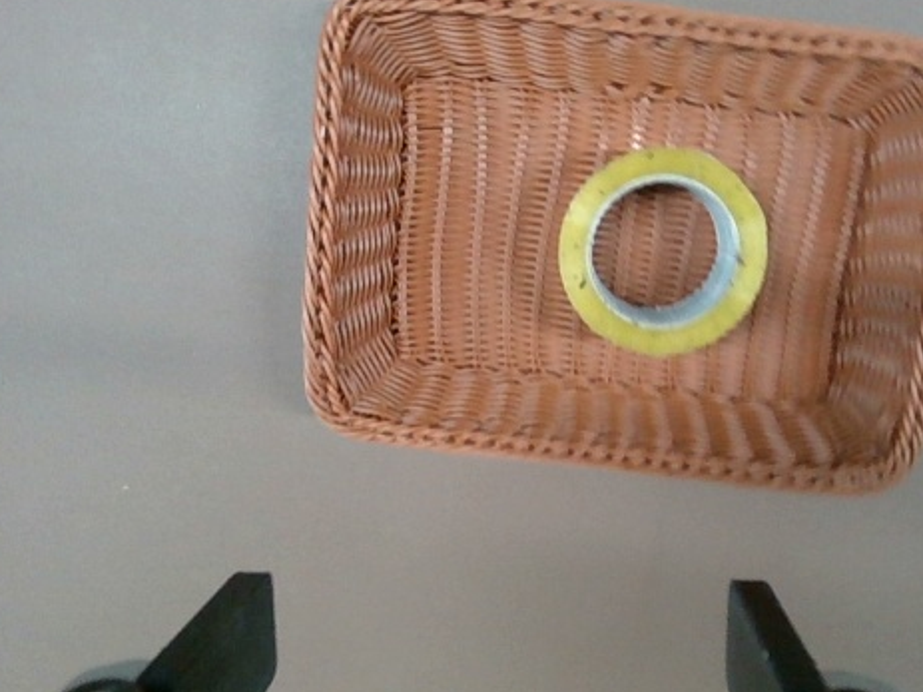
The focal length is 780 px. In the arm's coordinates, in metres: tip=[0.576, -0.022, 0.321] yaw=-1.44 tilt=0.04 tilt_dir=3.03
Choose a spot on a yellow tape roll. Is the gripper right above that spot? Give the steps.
Yellow tape roll: pixel (692, 322)
Spot straight below the gripper: (539, 362)
Offset right in the image ~ 0.086 m
Offset up in the image ~ 0.031 m
Image right, in the arm's axes = (cos(yaw), sin(yaw)) = (cos(-1.44), sin(-1.44)) = (0.130, -0.991)
Image up, in the arm's axes = (-sin(yaw), cos(yaw)) = (0.991, 0.130)
Move = offset right * image right + offset up * image up = 0.086 * (0.130, -0.991) + 0.031 * (0.991, 0.130) = (0.042, -0.081) m
Goal = tip + move = (0.576, -0.022) + (0.042, -0.081) = (0.618, -0.103) m
Distance to move = sqrt(0.042**2 + (-0.081)**2) = 0.091 m
Lined up (within 0.02 m)? 0.091 >= 0.02, so no
